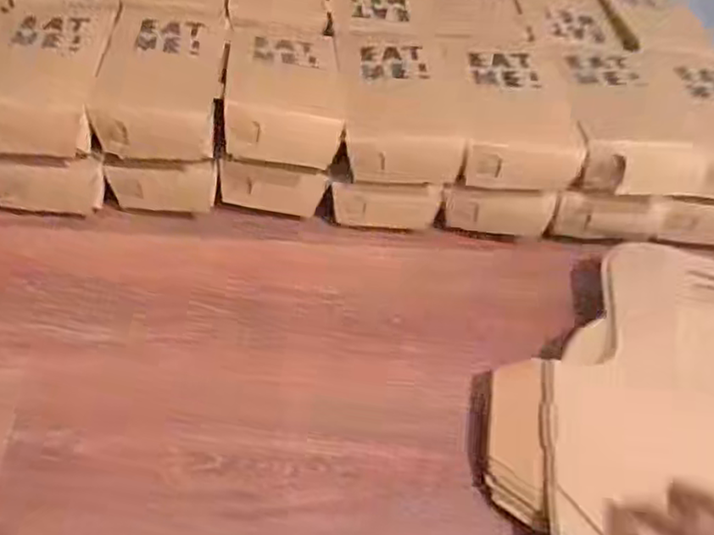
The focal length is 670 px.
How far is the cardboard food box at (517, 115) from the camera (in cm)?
55.3
